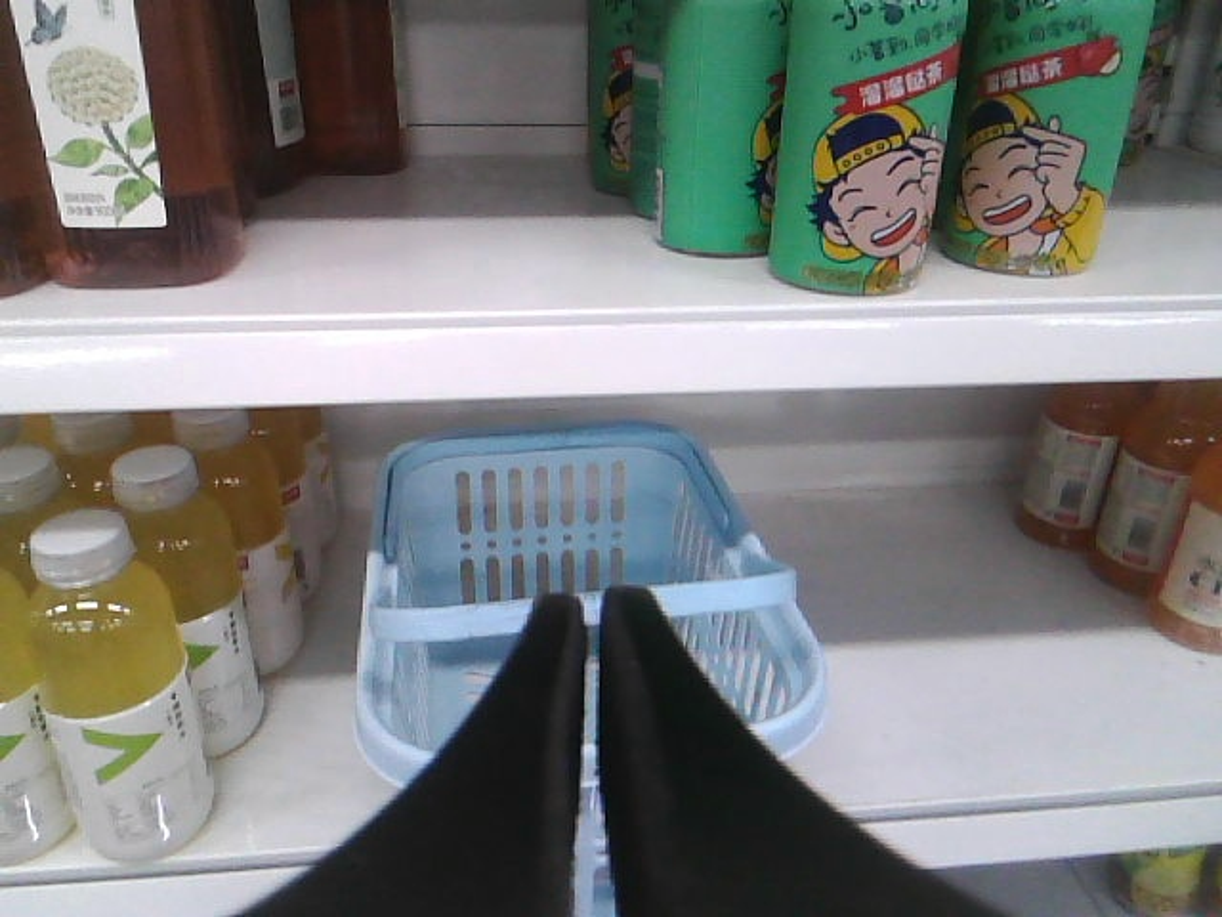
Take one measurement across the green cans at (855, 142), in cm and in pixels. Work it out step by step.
Actual span ≈ 6.2 cm
Edge pixels: (783, 136), (943, 151)
Span in the image = √((943 − 783)² + (151 − 136)²) = 161 px
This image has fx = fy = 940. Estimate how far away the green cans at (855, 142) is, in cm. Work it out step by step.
Depth = focal length × actual span / span in the image = 940 × 6.2 / 161 = 36.2 cm
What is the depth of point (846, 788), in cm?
53.9
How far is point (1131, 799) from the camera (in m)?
0.536
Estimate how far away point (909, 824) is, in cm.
52.0
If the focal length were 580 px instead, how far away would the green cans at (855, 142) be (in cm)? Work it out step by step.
Depth = focal length × actual span / span in the image = 580 × 6.2 / 161 = 22.3 cm
